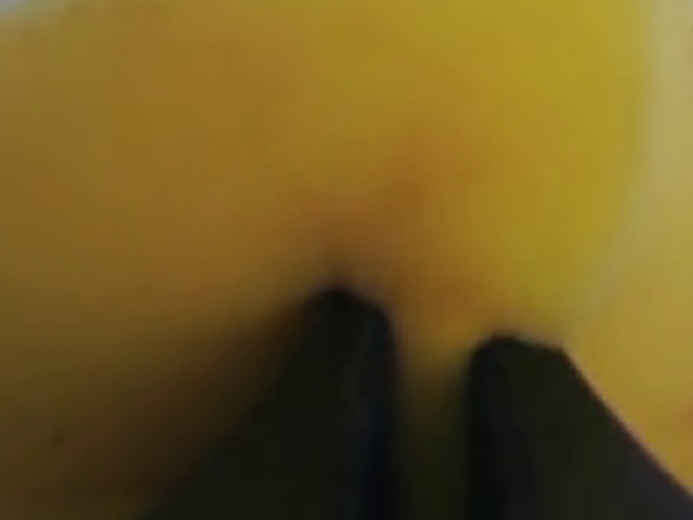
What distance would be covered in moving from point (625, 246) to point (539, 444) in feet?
0.15

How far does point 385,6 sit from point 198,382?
0.132 ft

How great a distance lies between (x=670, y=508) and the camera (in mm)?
82

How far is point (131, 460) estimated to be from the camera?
130 millimetres

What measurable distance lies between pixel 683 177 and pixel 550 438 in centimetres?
6.0

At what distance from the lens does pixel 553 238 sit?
0.12 m

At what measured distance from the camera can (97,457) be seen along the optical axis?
13.0 centimetres

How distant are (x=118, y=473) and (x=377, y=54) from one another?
4.7cm

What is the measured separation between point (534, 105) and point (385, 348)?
0.110 feet

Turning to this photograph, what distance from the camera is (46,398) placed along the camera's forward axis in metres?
0.13

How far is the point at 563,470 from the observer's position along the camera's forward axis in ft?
0.28

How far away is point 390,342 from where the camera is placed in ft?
0.35

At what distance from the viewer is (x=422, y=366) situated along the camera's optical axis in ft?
0.34

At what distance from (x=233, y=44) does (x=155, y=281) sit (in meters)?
0.02

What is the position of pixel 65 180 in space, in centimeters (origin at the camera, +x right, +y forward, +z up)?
(-2.7, 12.9, 0.8)

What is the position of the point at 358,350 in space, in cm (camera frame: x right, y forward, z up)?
(0.1, 10.4, -0.7)

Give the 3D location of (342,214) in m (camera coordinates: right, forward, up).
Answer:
(0.000, 0.124, 0.004)

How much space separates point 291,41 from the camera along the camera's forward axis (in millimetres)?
126
